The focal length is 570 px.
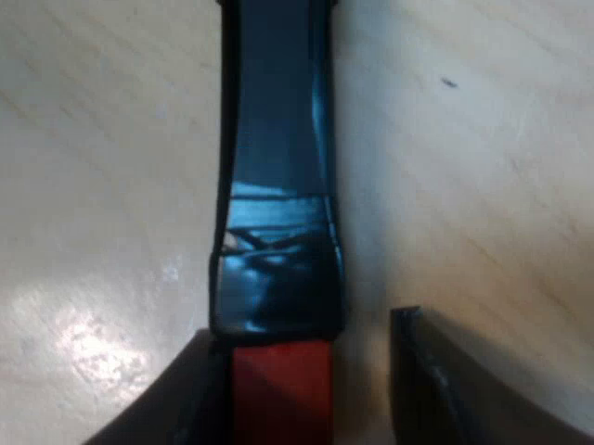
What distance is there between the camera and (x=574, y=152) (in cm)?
13.2

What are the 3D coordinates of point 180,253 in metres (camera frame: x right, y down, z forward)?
(-0.029, 0.005, 0.130)

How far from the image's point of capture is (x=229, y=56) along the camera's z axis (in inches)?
4.66

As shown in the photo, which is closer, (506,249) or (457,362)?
(457,362)

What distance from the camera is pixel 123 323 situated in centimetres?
12.8

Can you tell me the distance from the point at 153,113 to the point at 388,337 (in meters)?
0.076

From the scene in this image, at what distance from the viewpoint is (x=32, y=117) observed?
5.40 inches

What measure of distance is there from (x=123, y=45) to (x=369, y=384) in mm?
99

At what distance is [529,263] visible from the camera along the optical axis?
128mm

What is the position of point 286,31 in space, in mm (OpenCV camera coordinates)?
(-4, -42, 117)

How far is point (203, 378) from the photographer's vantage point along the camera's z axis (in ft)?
0.324

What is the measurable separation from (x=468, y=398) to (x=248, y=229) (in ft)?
0.169

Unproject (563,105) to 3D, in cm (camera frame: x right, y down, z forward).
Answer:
(6.0, -3.0, 13.4)

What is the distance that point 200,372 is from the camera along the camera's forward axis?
102 millimetres

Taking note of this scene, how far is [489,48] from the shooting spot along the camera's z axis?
0.136m

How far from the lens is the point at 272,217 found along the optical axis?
113mm

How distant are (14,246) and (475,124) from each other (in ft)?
0.363

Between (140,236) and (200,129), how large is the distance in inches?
1.15

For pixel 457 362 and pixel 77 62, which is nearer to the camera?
pixel 457 362

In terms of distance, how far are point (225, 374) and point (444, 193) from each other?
0.063 metres
